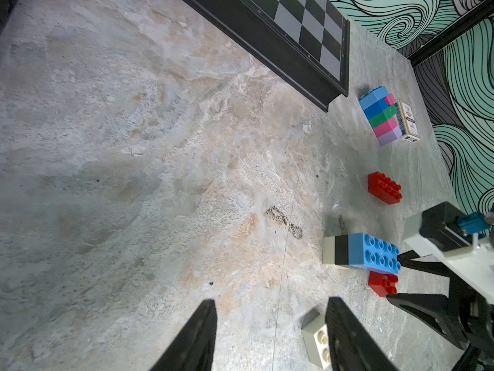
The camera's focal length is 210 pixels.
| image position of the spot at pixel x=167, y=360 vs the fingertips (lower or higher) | Lower. |
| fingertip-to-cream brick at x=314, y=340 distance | 14.5 cm. |
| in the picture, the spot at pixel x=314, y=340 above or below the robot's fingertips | Below. |
